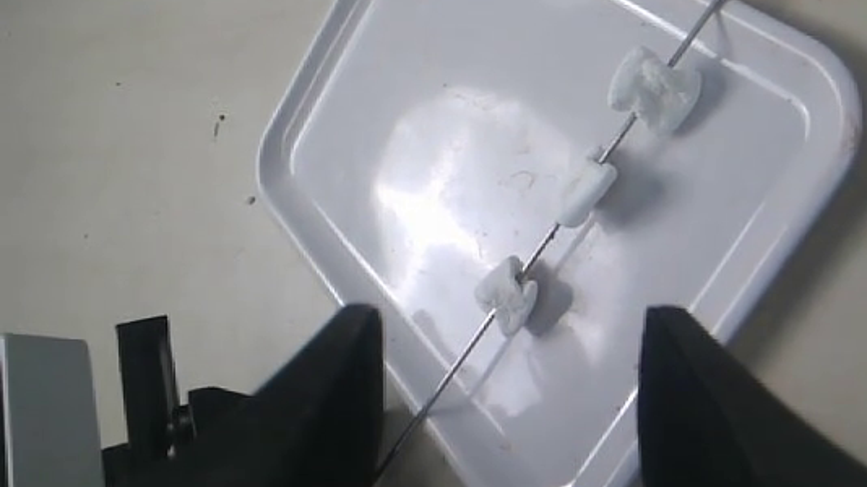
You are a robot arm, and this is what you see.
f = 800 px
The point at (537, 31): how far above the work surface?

Its height is 0.0 cm.

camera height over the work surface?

The camera is at 24.5 cm.

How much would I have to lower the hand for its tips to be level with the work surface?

The tips are 14.8 cm up.

